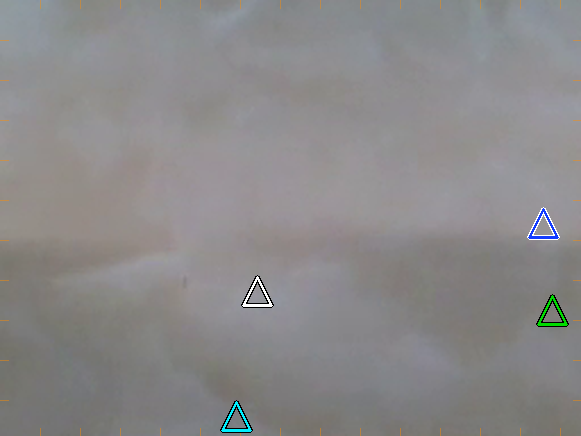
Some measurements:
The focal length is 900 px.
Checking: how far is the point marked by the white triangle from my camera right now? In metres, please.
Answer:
Roughly 0.158 metres.
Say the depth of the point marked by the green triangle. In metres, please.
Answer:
Roughly 0.153 metres.
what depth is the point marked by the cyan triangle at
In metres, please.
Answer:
Close to 0.148 metres.
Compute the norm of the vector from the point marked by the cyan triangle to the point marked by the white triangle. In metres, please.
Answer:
Somewhere around 0.022 metres.
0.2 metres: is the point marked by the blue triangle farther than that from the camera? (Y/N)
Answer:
N.
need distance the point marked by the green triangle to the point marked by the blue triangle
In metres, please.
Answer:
I'd say 0.016 metres.
